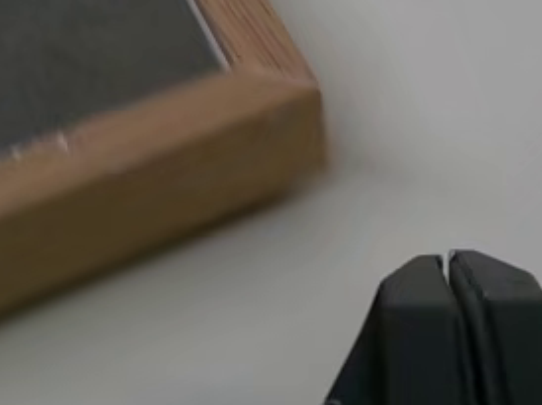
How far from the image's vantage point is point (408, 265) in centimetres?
8.4

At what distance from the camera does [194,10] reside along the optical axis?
12.2 centimetres

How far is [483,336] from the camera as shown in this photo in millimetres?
69

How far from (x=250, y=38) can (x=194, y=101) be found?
1.4cm

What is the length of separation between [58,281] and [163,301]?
1.5 cm

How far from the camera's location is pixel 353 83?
12.7 centimetres

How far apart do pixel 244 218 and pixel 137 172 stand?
18mm

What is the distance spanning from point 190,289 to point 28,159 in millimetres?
28

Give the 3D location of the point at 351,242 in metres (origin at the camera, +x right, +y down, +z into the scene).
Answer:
(0.012, 0.006, 0.111)

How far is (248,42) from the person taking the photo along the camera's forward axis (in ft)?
0.377

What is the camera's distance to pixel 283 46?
114 millimetres

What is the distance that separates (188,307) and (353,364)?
0.143ft

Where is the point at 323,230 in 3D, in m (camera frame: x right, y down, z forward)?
(0.008, 0.004, 0.113)

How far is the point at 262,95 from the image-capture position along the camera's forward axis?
108 mm

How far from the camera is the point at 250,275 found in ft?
0.366

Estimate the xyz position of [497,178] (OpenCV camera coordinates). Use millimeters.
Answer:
(34, -4, 113)

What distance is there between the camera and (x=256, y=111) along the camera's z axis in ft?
0.349
